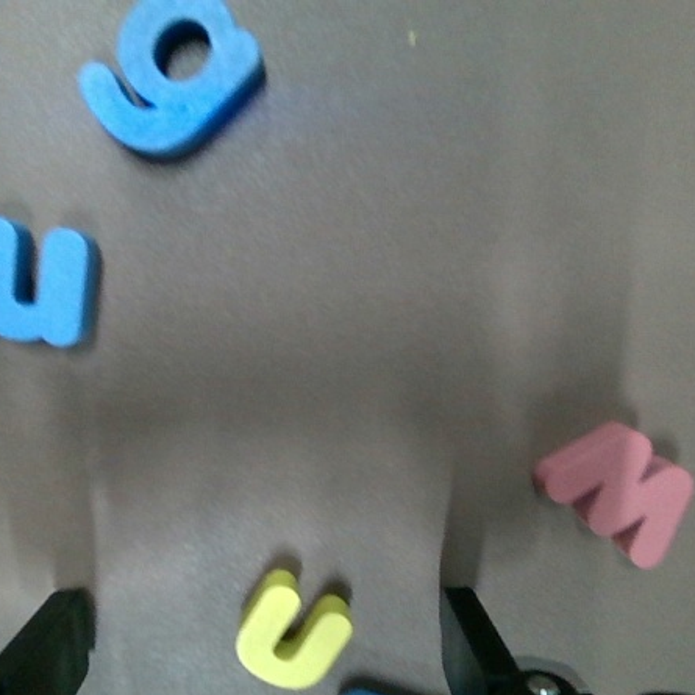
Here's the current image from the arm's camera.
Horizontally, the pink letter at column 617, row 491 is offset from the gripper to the right.
